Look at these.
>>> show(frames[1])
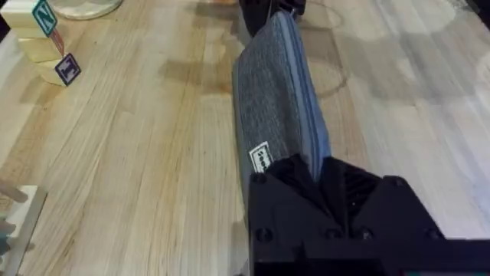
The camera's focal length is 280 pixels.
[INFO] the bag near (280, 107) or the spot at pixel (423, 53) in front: bag near (280, 107)
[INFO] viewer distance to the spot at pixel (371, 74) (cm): 36
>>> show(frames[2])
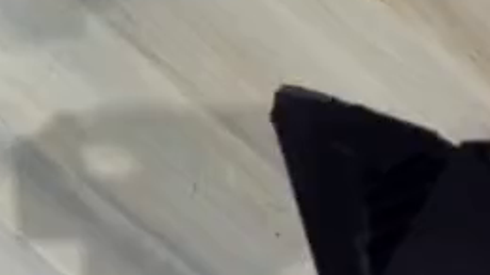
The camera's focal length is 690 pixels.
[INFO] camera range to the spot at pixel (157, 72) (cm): 46
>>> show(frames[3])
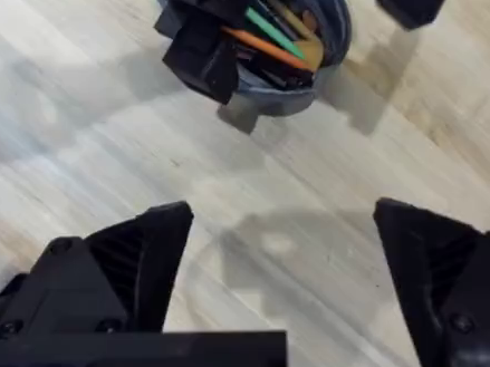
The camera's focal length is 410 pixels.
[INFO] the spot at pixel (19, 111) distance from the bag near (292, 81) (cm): 31
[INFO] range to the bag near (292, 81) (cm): 43
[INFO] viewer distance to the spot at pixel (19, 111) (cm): 48
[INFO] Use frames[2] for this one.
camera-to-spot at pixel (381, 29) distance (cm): 49
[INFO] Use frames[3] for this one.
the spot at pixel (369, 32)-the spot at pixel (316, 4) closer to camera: spot at pixel (316, 4)
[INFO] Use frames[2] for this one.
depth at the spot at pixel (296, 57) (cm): 48
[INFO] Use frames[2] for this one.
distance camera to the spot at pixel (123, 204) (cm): 46
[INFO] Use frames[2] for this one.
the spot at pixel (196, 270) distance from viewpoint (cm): 48
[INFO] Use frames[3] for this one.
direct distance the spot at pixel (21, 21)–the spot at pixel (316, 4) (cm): 33
